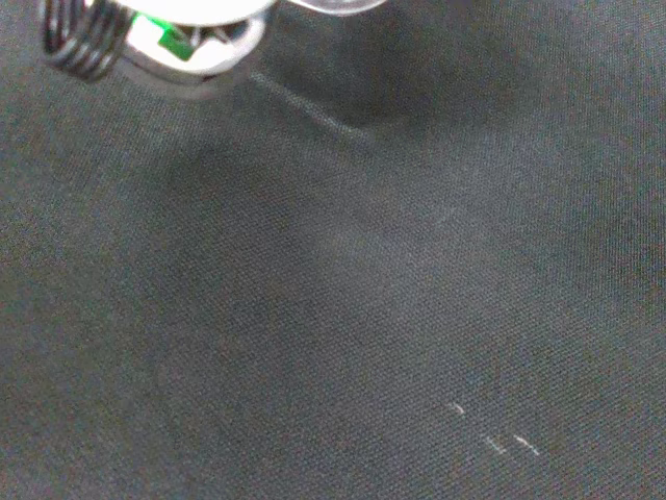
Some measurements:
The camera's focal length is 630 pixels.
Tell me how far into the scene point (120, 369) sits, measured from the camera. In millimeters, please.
Somewhere near 121 mm.

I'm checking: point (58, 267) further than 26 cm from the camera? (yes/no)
no

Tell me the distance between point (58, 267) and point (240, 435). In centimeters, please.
~4.9 cm

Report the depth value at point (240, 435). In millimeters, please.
About 119 mm.

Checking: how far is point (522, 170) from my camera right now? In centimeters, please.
Roughly 15.0 cm.

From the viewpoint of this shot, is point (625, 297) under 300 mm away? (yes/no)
yes

